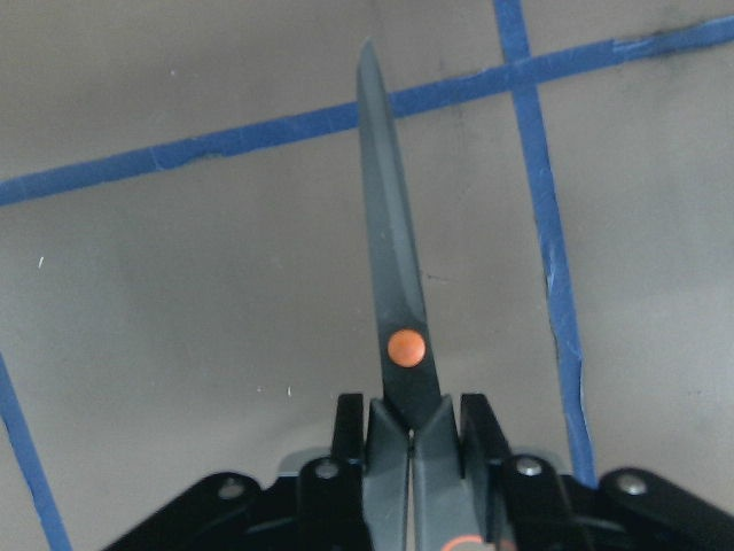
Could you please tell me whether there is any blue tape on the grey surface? Yes, there are strips of blue tape on the grey surface.
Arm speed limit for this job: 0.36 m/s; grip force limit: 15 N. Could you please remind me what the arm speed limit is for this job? 0.36 m/s
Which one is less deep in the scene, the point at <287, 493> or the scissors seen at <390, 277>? the point at <287, 493>
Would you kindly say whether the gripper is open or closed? Closed, around the scissors
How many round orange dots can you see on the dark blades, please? One orange dot
